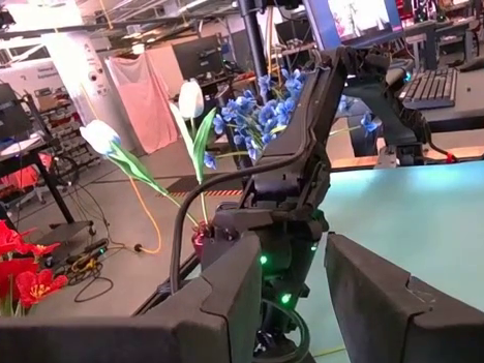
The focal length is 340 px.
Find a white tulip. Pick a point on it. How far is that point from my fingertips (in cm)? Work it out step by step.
Where the fingertips would meet: pixel (295, 247), depth ≈ 11.0 cm
White tulip: pixel (99, 134), depth ≈ 39.1 cm
Ahead = object depth - fingertip depth = 39.1 - 11.0 = 28.1 cm
Right of the fingertips ≈ -20.4 cm
Down from the fingertips ≈ -8.3 cm
Straight-line distance = √(ahead² + right² + down²) = √(28.1² + (-20.4)² + (-8.3)²) = 35.7 cm
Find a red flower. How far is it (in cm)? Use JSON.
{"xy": [37, 284], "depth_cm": 22.8}
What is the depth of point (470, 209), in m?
0.585
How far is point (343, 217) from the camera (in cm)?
67.5
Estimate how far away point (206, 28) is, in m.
5.432
